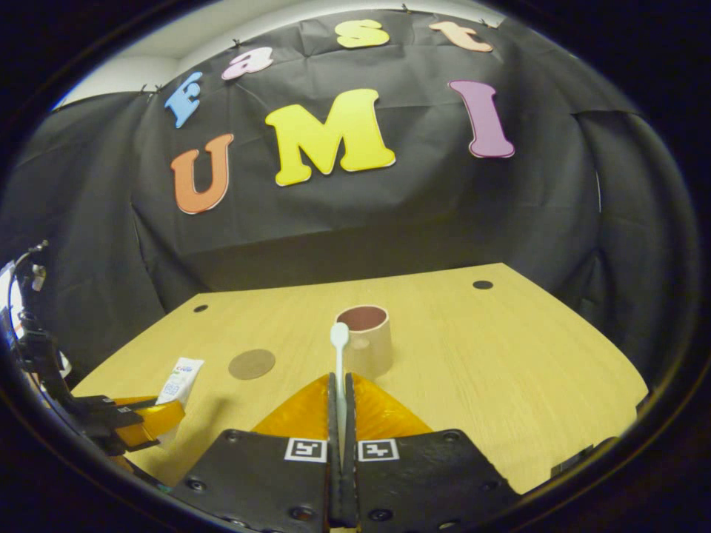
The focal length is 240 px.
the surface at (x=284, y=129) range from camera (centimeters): 58.7
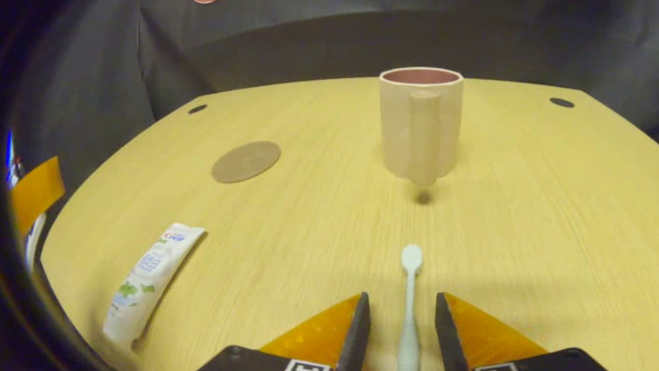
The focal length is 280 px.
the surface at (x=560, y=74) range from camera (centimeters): 40.2
